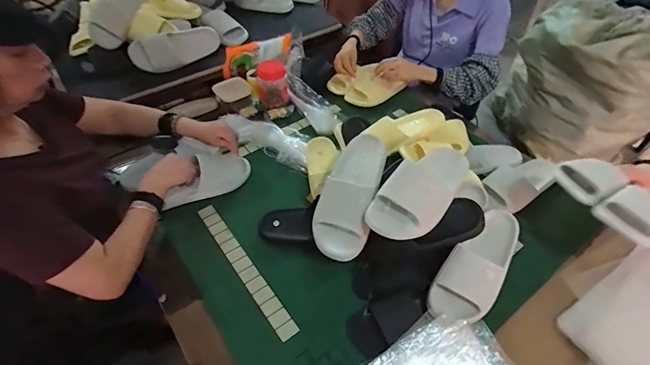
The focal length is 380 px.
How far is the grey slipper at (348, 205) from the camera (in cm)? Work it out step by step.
Edges: (362, 133), (332, 259)
Real size across the view ≈ 25.6 cm
Size in the image = sqrt((362 - 332)^2 + (259 - 133)^2) = 130 px
Depth = focal length * real size / size in the image = 380 * 25.6 / 130 = 74.8 cm
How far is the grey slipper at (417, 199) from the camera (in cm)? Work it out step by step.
Edges: (450, 147), (389, 239)
Real size across the view ≈ 20.6 cm
Size in the image = sqrt((450 - 389)^2 + (239 - 147)^2) = 110 px
Depth = focal length * real size / size in the image = 380 * 20.6 / 110 = 71.2 cm
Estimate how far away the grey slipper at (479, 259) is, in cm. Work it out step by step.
Edges: (508, 211), (448, 318)
Real size across the view ≈ 23.2 cm
Size in the image = sqrt((508 - 448)^2 + (318 - 211)^2) = 123 px
Depth = focal length * real size / size in the image = 380 * 23.2 / 123 = 71.7 cm
